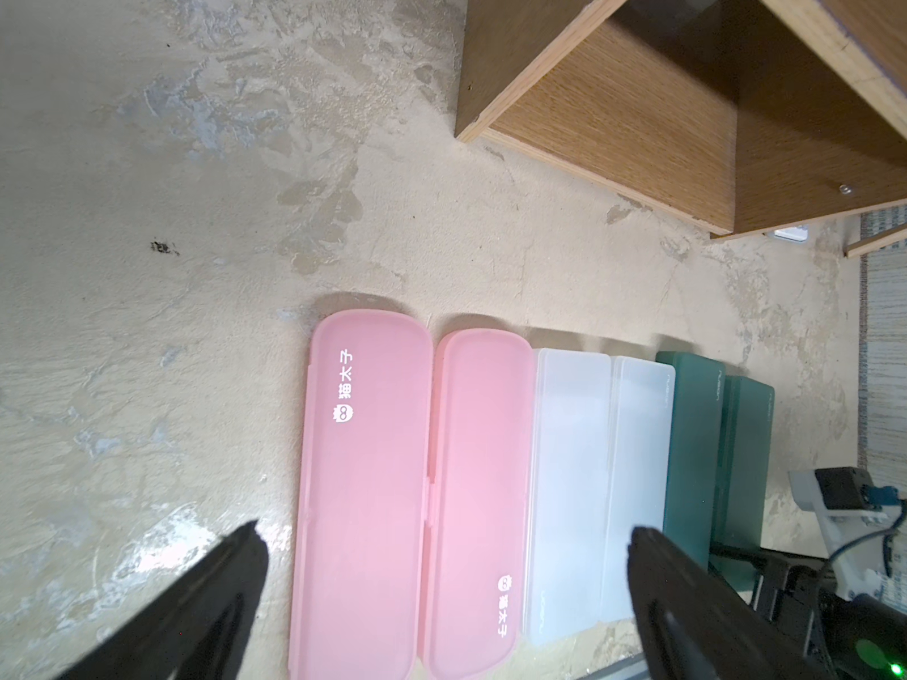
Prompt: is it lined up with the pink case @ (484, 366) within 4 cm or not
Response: no

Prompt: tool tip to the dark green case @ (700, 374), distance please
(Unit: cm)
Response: 35.8 cm

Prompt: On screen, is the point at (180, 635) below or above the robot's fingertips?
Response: below

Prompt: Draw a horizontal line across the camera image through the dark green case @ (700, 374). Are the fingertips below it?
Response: yes

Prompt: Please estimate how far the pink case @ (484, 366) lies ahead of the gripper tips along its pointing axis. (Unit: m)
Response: 0.163 m

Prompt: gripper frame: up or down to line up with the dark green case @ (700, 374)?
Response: down

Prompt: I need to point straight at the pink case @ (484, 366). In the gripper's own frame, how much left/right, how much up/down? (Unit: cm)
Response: 2.2 cm to the right, 5.1 cm down

